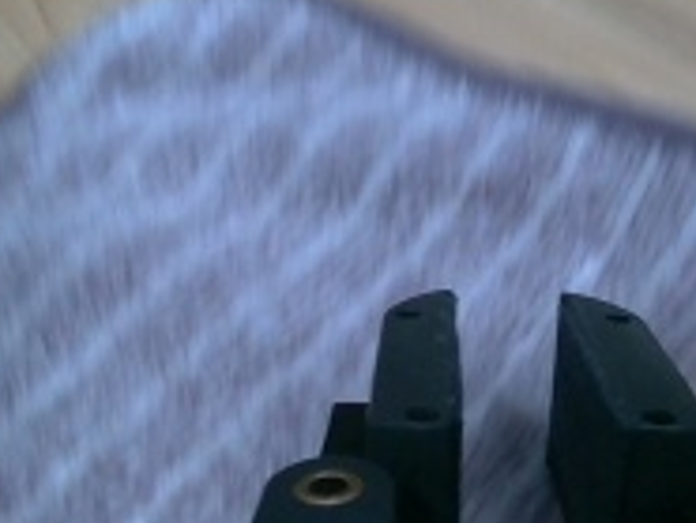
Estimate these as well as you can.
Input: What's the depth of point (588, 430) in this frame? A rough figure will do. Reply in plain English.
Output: Point (588, 430) has a depth from the camera of 3 in.
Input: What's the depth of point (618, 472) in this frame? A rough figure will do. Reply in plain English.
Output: Point (618, 472) has a depth from the camera of 3 in.
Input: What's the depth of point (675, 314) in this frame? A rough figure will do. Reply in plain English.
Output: Point (675, 314) has a depth from the camera of 5 in.
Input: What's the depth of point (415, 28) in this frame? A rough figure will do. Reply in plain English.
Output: Point (415, 28) has a depth from the camera of 7 in.
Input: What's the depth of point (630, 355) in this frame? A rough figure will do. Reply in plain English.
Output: Point (630, 355) has a depth from the camera of 3 in.
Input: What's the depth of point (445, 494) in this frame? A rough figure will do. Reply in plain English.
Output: Point (445, 494) has a depth from the camera of 3 in.
